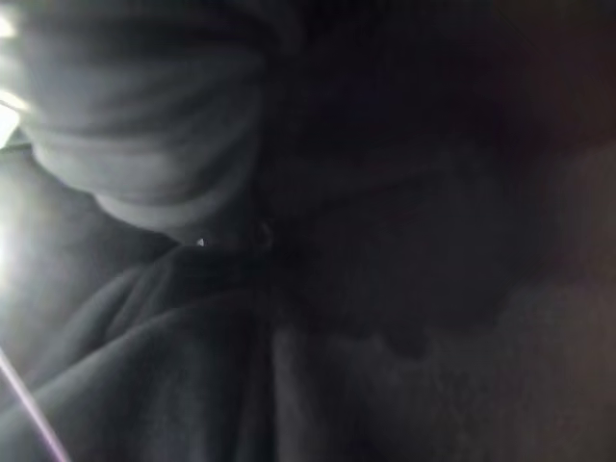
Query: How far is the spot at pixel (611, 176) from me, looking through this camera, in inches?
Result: Roughly 3.0 inches.
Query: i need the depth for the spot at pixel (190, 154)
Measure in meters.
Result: Roughly 0.060 meters.
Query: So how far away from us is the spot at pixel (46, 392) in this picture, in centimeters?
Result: Roughly 7.0 centimeters.
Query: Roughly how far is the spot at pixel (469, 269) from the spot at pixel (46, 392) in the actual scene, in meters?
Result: Roughly 0.108 meters.
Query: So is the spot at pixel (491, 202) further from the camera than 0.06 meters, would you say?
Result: Yes.
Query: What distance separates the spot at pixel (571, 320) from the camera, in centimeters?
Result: Roughly 7.2 centimeters.
